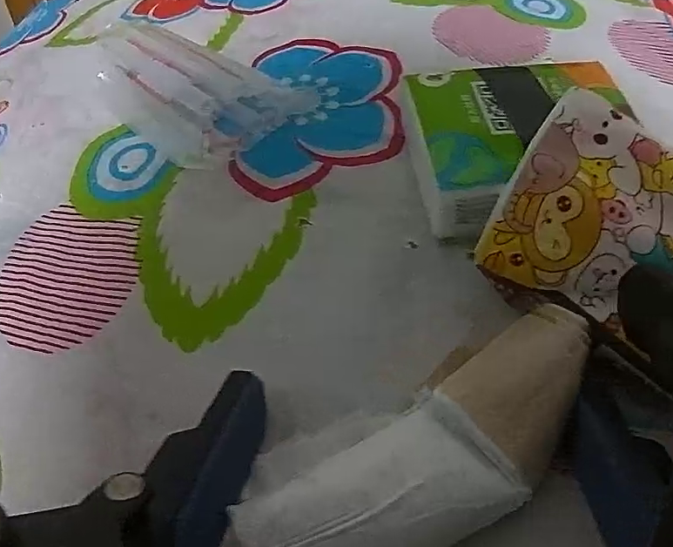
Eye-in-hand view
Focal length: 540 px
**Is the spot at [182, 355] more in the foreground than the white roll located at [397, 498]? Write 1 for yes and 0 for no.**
0

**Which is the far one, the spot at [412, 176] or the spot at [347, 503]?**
The spot at [412, 176], I'd say.

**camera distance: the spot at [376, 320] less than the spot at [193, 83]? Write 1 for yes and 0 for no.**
1

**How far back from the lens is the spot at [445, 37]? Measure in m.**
Looks like 0.215 metres.

